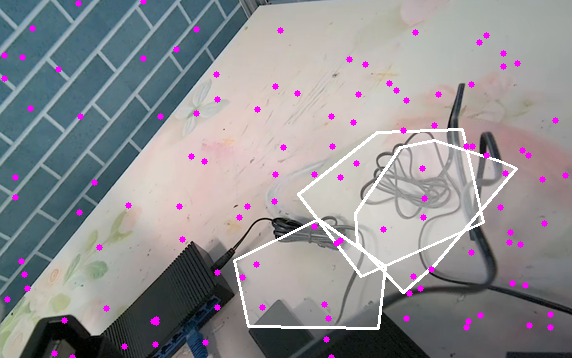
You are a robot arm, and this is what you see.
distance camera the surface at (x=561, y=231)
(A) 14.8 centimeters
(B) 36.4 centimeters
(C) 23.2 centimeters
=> (C)
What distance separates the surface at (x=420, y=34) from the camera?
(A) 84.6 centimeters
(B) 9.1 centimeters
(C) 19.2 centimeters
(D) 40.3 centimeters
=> (D)
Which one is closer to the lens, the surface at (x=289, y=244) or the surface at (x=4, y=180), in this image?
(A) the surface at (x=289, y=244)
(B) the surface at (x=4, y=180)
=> (A)
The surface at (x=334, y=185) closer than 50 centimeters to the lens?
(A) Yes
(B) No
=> (A)
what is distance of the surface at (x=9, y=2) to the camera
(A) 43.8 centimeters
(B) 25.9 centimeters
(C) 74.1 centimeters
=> (A)
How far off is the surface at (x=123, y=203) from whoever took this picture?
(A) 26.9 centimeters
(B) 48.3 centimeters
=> (B)
